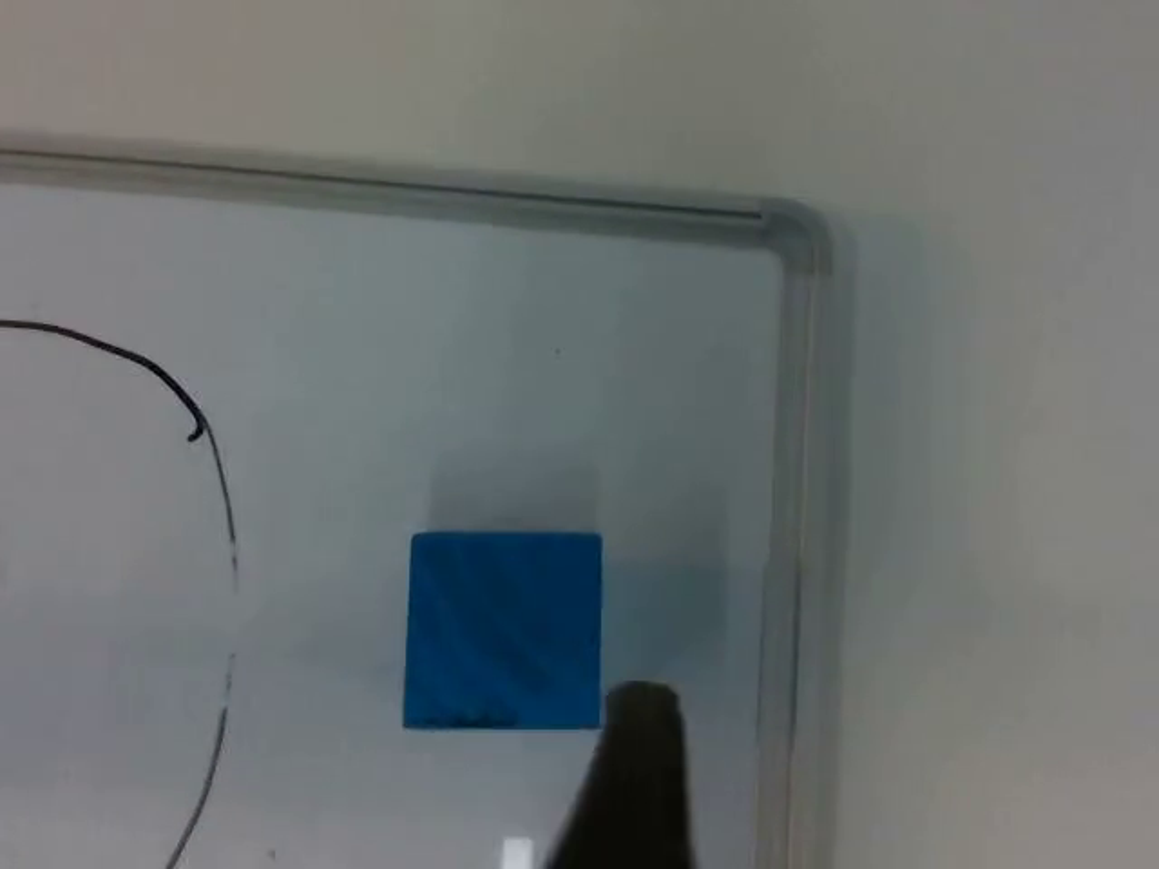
- Tell me if the blue cube would slide into a 0.9 in opening without touching the sides. Reply YES or NO.
- NO.
